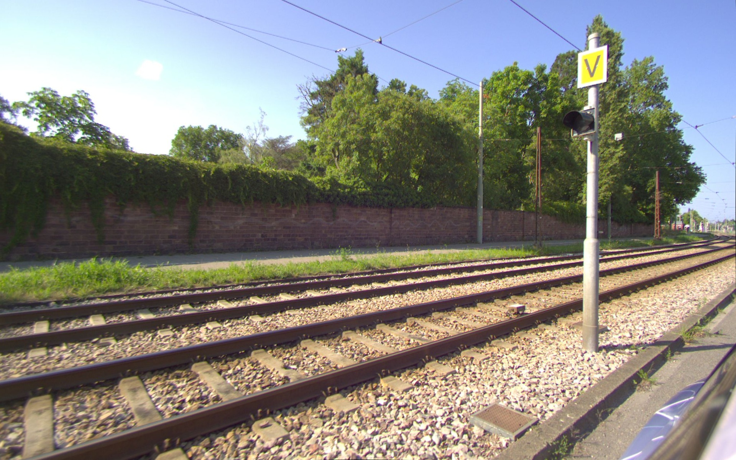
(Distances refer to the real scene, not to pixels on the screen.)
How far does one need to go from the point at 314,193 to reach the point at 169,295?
9.46m

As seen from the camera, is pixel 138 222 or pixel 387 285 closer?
pixel 387 285

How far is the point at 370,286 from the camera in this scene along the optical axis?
9179mm

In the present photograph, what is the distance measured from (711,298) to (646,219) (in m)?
53.3

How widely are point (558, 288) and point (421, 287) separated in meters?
3.43

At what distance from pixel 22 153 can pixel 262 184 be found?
277 inches

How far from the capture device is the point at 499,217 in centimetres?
2752

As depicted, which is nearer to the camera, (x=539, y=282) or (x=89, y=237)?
(x=539, y=282)

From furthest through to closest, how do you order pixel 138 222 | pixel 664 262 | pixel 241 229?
pixel 664 262
pixel 241 229
pixel 138 222

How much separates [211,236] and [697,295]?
14262 millimetres

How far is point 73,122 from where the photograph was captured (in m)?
14.6

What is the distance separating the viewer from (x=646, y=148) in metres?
62.4

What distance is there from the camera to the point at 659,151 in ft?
187

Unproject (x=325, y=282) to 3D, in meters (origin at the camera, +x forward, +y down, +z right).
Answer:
(8.81, 1.26, -0.87)

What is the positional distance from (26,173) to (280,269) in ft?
24.6

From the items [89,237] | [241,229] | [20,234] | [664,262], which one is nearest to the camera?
[20,234]

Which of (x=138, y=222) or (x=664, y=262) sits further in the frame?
(x=664, y=262)

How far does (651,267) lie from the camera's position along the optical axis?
46.4ft

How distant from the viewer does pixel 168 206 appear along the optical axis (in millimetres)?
12983

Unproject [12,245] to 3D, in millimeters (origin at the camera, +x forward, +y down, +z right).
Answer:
(10365, 530, -9542)

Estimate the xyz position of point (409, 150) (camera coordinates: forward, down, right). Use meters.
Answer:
(18.82, -3.55, 2.32)

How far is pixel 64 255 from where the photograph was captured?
11.2 metres

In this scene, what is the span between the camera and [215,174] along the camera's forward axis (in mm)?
13950
